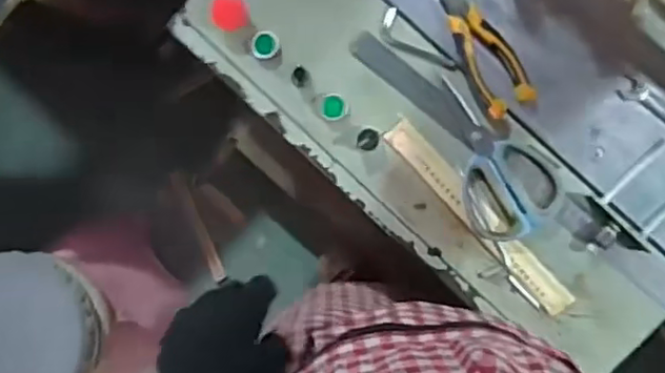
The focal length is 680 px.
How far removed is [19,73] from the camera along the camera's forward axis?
1.253 meters

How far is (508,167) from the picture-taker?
69.4cm

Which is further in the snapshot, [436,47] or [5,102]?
[5,102]

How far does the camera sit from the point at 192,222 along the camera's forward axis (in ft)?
4.273

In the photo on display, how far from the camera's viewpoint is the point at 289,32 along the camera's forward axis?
71.1 centimetres

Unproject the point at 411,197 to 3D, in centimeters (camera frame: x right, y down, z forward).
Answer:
(8.3, 1.1, 71.1)

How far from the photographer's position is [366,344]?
523 millimetres

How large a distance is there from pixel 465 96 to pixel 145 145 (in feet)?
2.959

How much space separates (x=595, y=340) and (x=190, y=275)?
811 millimetres

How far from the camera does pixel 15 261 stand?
1.106m

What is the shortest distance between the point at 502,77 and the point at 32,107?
0.980 metres

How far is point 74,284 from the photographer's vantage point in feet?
3.753

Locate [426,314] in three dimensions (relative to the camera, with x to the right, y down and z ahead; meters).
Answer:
(0.081, 0.110, 0.584)

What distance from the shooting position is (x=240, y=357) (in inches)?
19.84

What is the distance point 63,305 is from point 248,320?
29.63 inches

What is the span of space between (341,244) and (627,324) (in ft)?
2.069

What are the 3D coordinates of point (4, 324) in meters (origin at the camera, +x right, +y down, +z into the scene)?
(-0.549, 0.231, 1.136)

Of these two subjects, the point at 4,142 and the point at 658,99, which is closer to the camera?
the point at 658,99

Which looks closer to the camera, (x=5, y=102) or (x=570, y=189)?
(x=570, y=189)

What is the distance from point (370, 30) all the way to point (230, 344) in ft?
1.189

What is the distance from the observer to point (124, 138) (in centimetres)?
141.0
